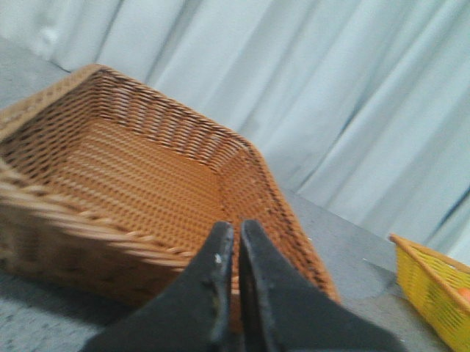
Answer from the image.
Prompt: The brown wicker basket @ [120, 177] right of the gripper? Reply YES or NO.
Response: NO

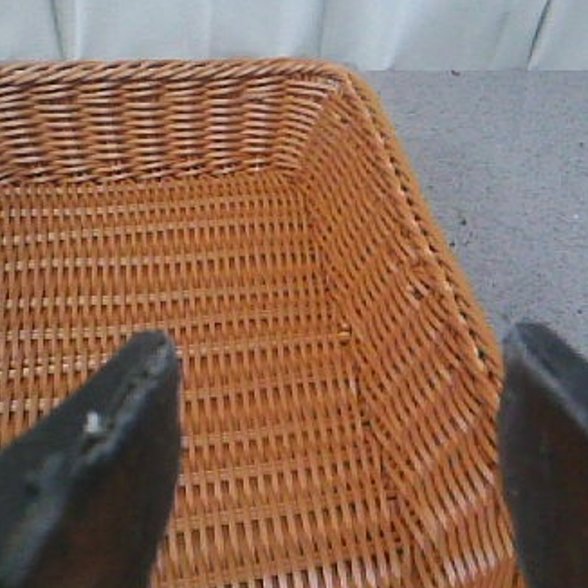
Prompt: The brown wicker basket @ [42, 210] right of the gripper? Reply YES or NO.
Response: NO

